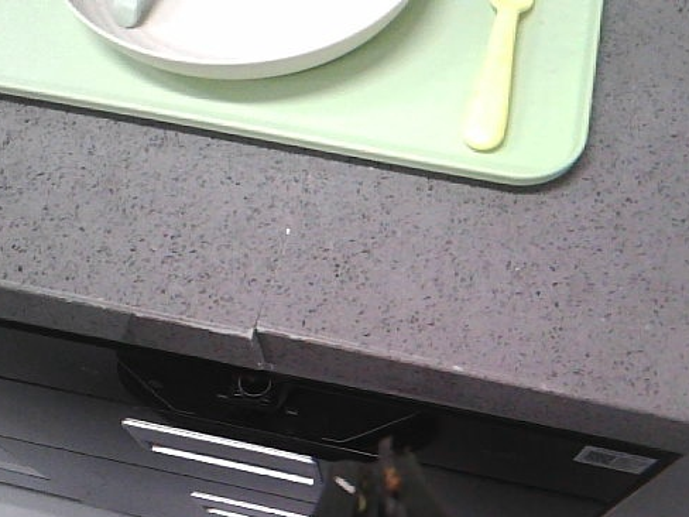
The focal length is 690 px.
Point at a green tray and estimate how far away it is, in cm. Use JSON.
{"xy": [387, 102], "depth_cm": 38.9}
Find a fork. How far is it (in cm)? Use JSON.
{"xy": [487, 106], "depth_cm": 38.1}
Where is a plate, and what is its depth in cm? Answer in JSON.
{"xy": [205, 38], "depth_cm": 41.2}
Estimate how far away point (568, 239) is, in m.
0.347
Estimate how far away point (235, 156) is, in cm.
37.7
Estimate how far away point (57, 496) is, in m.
1.118
